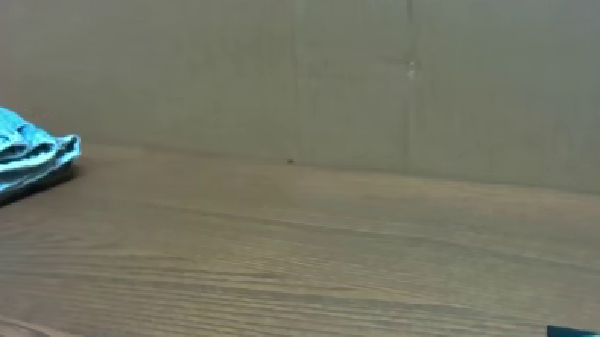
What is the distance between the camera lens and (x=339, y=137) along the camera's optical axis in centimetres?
66.7

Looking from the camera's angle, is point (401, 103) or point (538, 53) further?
point (401, 103)

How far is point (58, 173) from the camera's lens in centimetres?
70.1

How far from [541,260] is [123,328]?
1.214 ft

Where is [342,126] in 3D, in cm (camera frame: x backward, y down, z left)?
(-65.9, -5.5, -5.8)

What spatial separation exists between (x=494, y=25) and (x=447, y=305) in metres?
0.325

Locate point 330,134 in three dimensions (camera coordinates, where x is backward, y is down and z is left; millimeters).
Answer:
(-670, -46, -43)

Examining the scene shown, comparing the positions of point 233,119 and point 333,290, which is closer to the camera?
point 333,290

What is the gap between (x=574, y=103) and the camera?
0.533 meters

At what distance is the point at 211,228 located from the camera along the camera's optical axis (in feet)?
1.792

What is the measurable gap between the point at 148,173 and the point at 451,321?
48.0cm

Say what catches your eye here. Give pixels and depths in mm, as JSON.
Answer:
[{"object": "brown cardboard wall", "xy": [468, 37], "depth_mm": 556}]

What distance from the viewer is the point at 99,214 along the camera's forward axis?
59.3 centimetres

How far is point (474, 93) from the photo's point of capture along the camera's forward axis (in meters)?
0.575

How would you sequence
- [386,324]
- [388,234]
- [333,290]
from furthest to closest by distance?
[388,234] > [333,290] > [386,324]

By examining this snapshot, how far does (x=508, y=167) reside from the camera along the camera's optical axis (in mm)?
590

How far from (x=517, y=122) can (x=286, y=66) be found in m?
0.300

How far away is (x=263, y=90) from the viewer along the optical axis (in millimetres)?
686
